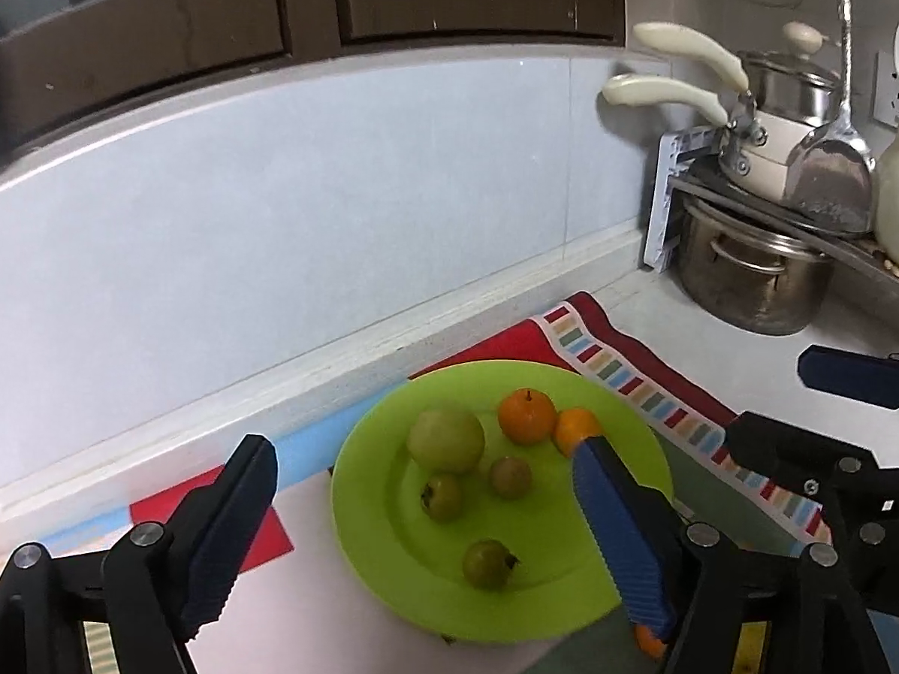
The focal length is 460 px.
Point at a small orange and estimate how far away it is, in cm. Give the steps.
Position in the image: (527, 411)
Endpoints: (515, 391), (540, 442)
Apparent size = sqrt((540 - 515)**2 + (442 - 391)**2) = 57 px
Actual size ~ 4.0 cm
Distance from the camera = focal length * actual size / apparent size = 460 * 4.0 / 57 = 32.3 cm
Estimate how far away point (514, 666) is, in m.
0.193
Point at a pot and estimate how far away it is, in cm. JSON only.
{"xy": [749, 275], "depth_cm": 37.0}
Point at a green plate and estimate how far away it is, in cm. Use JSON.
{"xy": [406, 557], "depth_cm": 24.5}
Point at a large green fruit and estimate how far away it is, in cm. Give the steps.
Position in the image: (448, 434)
Endpoints: (406, 440), (484, 440)
Apparent size = 484 - 406 = 78 px
Actual size ~ 5.0 cm
Distance from the camera = focal length * actual size / apparent size = 460 * 5.0 / 78 = 29.5 cm
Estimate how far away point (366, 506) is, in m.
0.273
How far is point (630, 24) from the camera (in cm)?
43.1
